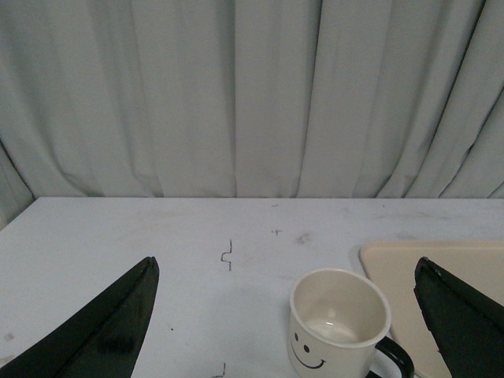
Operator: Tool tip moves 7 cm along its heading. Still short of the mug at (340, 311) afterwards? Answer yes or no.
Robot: Yes
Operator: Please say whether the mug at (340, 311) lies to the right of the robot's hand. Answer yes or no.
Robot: Yes
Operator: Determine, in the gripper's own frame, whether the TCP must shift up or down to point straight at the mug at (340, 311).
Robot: Down
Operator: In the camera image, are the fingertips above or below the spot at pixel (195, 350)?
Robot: Above
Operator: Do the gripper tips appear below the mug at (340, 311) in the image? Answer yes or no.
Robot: No
